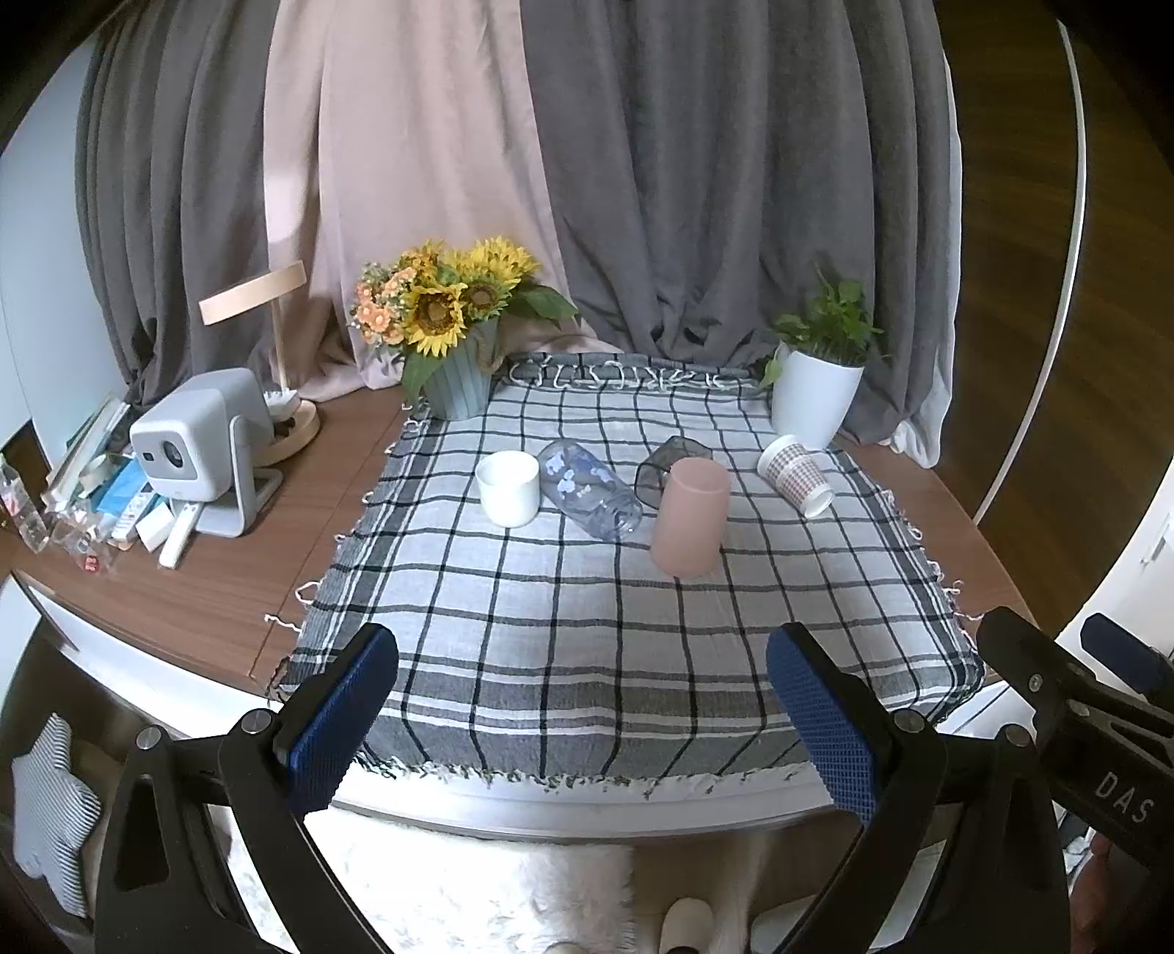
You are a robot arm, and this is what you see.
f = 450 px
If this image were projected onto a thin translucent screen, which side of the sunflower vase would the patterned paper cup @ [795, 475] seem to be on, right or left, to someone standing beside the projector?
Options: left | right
right

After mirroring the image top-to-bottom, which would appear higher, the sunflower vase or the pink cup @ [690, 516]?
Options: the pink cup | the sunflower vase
the pink cup

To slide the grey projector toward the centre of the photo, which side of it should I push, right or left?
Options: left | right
left

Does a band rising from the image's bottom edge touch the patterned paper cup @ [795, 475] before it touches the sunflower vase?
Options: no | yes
yes

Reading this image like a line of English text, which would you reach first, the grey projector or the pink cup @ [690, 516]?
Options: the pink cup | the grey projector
the grey projector

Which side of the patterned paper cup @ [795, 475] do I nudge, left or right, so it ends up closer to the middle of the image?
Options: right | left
right

